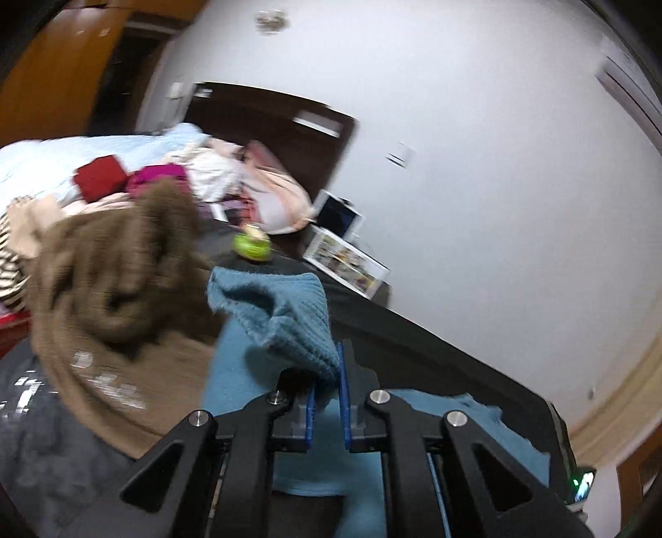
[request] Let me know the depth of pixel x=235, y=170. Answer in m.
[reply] 1.215 m or so.
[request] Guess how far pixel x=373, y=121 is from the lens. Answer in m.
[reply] The depth is 1.022 m.
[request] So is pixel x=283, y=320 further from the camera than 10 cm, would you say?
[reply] no
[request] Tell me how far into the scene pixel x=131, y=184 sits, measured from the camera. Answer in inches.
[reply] It's about 27.7 in away.
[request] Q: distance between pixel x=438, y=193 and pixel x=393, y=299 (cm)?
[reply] My estimate is 53.8 cm.
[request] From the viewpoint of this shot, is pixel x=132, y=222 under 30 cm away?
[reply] yes
